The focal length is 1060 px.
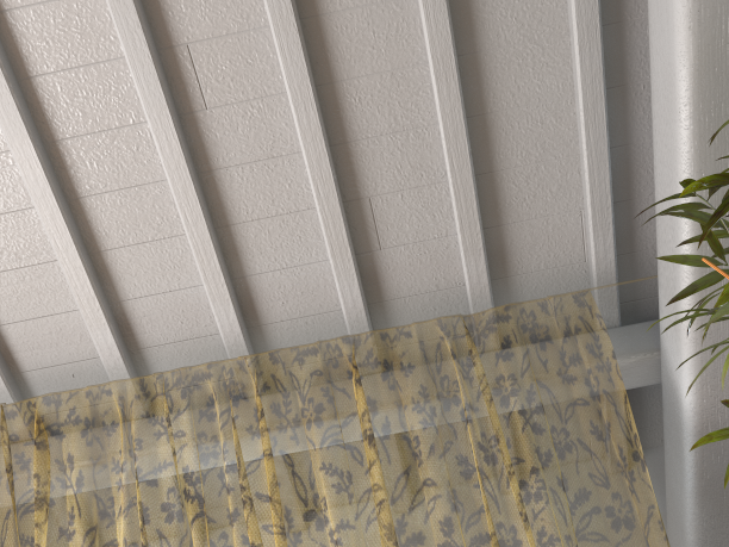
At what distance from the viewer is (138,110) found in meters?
3.22

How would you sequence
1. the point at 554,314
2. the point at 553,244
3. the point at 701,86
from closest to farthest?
1. the point at 701,86
2. the point at 553,244
3. the point at 554,314

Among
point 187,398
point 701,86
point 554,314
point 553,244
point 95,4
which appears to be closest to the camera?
point 701,86

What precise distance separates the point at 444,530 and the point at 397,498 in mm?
762

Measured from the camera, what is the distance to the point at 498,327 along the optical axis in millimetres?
10821

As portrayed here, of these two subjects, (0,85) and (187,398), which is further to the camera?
(187,398)

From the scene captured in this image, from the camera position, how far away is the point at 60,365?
372 centimetres

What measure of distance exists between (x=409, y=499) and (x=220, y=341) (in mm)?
7669

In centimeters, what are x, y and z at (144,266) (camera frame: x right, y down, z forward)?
(-73, -2, 352)

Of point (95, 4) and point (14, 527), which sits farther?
point (14, 527)

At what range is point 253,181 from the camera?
133 inches

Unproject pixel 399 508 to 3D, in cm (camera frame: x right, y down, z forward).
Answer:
(37, 248, 1105)

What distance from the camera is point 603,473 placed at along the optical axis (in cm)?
1015

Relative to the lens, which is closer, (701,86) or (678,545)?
(701,86)

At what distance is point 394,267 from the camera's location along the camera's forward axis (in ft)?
11.7

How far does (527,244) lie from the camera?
11.7ft

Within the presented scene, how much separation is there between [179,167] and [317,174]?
0.42m

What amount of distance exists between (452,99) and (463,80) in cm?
8

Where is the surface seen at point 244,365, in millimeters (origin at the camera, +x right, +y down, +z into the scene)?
(-1318, 1012, 11593)

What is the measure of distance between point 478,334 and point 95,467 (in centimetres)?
446

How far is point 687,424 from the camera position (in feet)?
10.8

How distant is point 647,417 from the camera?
402 centimetres

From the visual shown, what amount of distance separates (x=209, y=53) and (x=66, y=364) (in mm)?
1271
